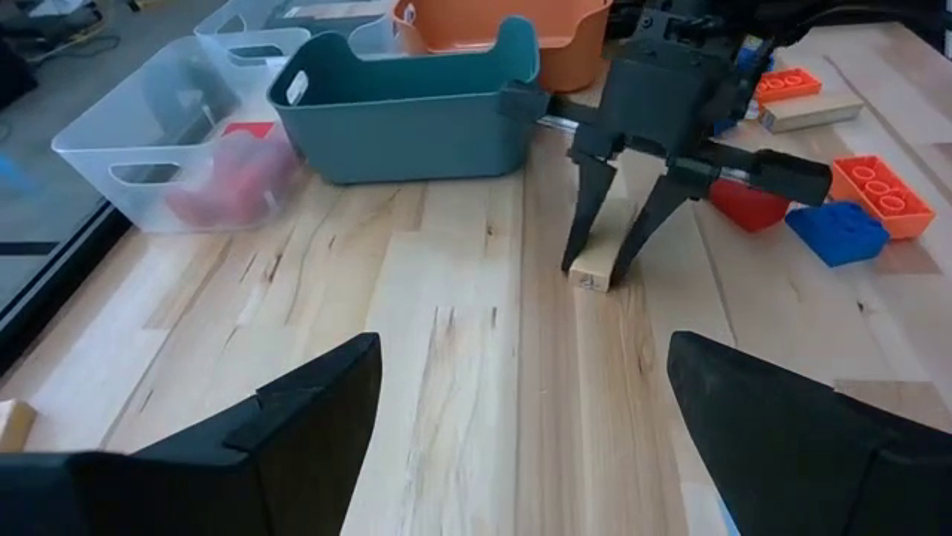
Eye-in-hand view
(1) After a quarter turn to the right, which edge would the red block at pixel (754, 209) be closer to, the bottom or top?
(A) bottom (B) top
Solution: A
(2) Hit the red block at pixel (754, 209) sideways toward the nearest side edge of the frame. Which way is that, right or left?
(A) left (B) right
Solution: B
